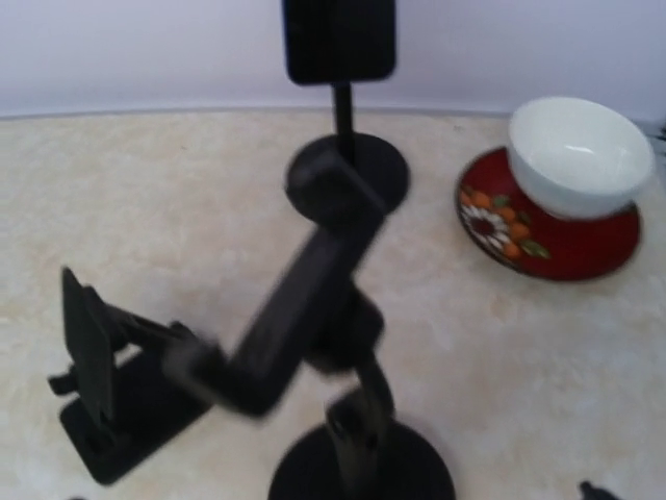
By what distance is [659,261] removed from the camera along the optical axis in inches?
15.87

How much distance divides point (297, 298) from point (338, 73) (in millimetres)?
222

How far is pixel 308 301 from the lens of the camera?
134 millimetres

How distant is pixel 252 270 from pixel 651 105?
1.537 feet

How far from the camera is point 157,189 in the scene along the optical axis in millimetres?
498

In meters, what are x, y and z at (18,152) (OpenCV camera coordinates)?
(-0.359, -0.114, 0.559)

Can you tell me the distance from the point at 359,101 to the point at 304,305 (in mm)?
481

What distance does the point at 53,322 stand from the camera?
0.404m

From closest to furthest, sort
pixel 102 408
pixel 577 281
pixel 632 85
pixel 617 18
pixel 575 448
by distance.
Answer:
1. pixel 102 408
2. pixel 575 448
3. pixel 577 281
4. pixel 617 18
5. pixel 632 85

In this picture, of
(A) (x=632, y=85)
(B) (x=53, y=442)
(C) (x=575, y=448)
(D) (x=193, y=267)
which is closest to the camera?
(C) (x=575, y=448)

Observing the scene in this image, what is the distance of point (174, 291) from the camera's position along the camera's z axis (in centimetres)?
41.8

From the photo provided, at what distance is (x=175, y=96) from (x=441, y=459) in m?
0.496

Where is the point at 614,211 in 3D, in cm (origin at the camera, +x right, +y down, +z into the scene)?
(22.6, -3.0, 38.7)

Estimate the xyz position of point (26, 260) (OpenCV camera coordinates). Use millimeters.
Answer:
(-277, 10, 449)

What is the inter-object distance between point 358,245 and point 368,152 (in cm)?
34.8

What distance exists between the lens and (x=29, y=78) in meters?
0.598

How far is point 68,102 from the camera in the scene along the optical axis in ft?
2.042

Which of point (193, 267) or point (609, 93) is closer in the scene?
point (193, 267)

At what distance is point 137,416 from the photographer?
0.342 meters

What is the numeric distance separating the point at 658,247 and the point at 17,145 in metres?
0.681

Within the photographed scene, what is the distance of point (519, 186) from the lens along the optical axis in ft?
1.357

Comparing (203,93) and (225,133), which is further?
(203,93)

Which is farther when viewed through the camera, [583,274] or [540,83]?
[540,83]
